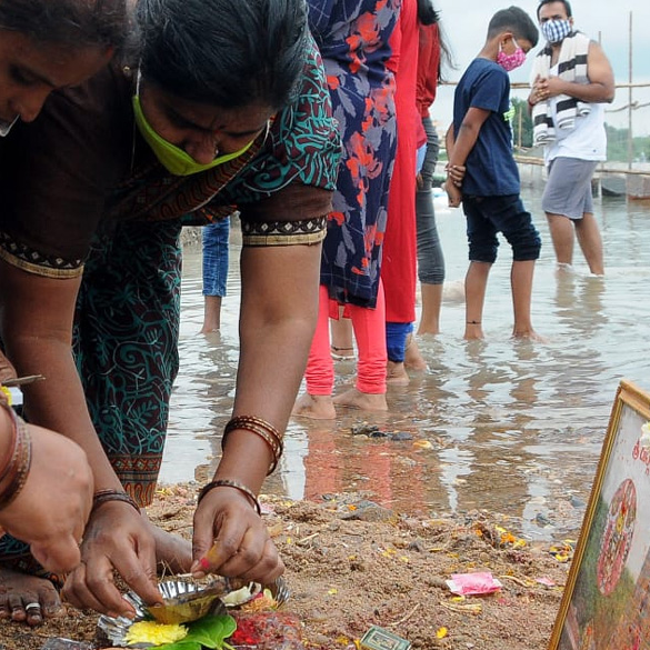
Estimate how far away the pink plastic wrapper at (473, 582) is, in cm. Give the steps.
Opposite edges: (446, 586), (499, 582)
Physical size ~ 12.7 cm
Apparent size = sqrt((499 - 446)**2 + (586 - 582)**2) = 53 px
Focal length ~ 1110 px
Depth = focal length * physical size / apparent size = 1110 * 12.7 / 53 = 266.0 cm
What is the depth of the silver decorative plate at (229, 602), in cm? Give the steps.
Opposite edges: (96, 626), (285, 579)
Physical size ~ 37.3 cm
Apparent size = sqrt((285 - 96)**2 + (626 - 579)**2) = 195 px
Depth = focal length * physical size / apparent size = 1110 * 37.3 / 195 = 212.3 cm
